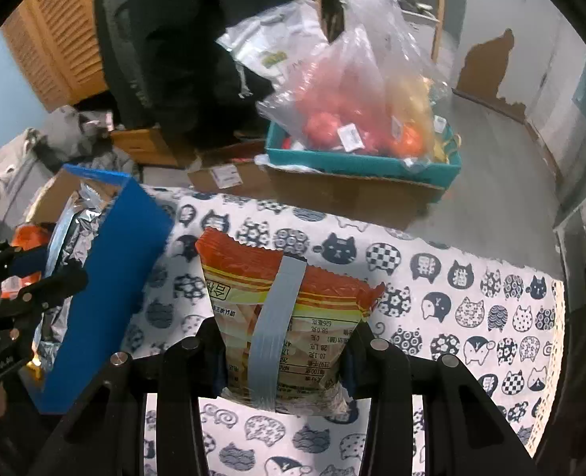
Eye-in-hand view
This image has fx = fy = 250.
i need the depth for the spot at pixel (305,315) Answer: 7.4 cm
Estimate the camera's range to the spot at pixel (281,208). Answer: 29.5 cm
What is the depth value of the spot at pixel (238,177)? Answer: 67.1 cm
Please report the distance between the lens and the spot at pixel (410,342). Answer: 23.2 cm
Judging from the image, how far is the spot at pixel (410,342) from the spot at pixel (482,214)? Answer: 75.2 cm
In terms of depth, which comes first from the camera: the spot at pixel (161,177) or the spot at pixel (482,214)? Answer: the spot at pixel (482,214)
